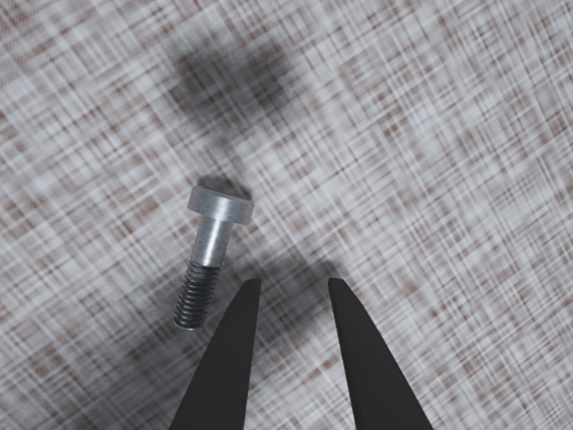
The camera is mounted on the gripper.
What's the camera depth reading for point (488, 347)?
18.3cm

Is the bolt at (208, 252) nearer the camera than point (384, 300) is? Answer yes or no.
yes

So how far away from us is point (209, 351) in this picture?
10.5cm

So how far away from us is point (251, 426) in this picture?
16.5cm

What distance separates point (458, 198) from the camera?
17.0cm

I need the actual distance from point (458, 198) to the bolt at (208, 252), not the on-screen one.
14.9cm

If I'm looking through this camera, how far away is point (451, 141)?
16.6cm

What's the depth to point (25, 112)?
13.4cm

